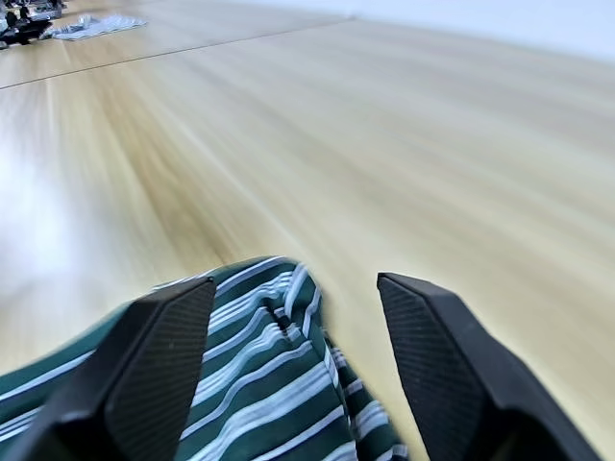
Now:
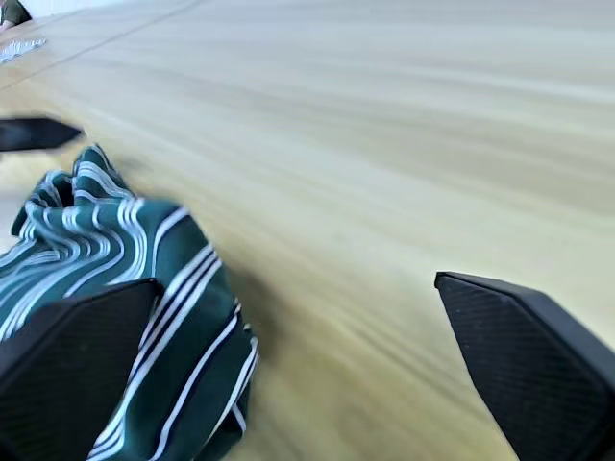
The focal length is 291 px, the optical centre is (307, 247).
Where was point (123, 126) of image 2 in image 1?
[216, 165]
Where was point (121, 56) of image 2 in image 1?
[221, 69]
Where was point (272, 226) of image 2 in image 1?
[379, 392]
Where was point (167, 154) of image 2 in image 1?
[260, 224]
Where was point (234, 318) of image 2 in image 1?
on the gripper
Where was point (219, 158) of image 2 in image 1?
[318, 254]
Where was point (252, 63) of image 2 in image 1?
[361, 128]
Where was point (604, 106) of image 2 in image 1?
out of view
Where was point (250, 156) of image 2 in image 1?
[354, 264]
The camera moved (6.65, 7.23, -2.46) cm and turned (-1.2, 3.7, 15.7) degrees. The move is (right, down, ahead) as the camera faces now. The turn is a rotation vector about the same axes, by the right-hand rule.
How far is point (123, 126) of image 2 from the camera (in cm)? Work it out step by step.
Match in image 1: (216, 165)
Lens distortion: small
Without the rotation = (216, 165) rotated by (1.2, -3.7, -15.7) degrees = (174, 188)
Disparity in y = 188 - 126 = 62 px
Pixels from centre = 188 - 247 = -59 px
Depth = (focal length * move down - pixels from centre * move ahead) / disparity = (291 * 7.23 - (-59) * (-2.46)) / 62 = (2103.93 - 145.14) / 62 = 1958.79 / 62 = 31.6 cm
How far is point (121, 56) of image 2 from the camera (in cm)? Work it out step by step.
Match in image 1: (221, 69)
Lens distortion: small
Without the rotation = (221, 69) rotated by (1.2, -3.7, -15.7) degrees = (151, 90)
Disparity in y = 90 - 56 = 34 px
Pixels from centre = 90 - 247 = -157 px
Depth = (focal length * move down - pixels from centre * move ahead) / disparity = (291 * 7.23 - (-157) * (-2.46)) / 34 = (2103.93 - 386.22) / 34 = 1717.71 / 34 = 50.5 cm
